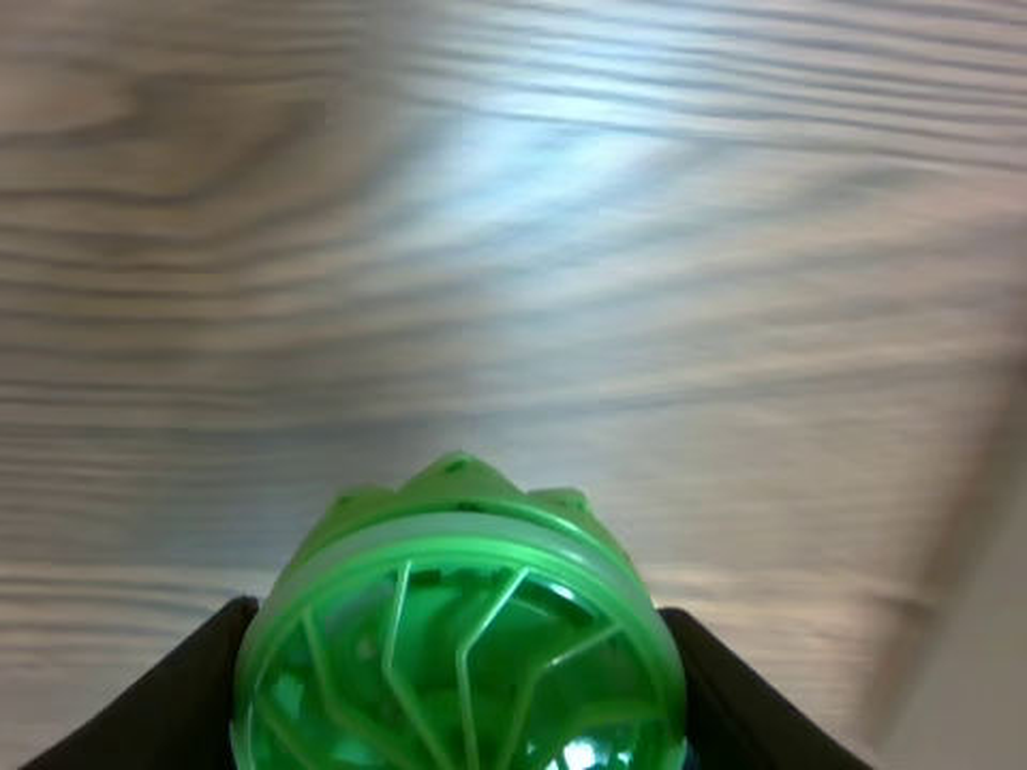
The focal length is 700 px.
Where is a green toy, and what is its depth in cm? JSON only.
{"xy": [458, 649], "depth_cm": 7.3}
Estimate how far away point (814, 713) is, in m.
0.230
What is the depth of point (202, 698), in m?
0.070
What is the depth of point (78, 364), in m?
0.168
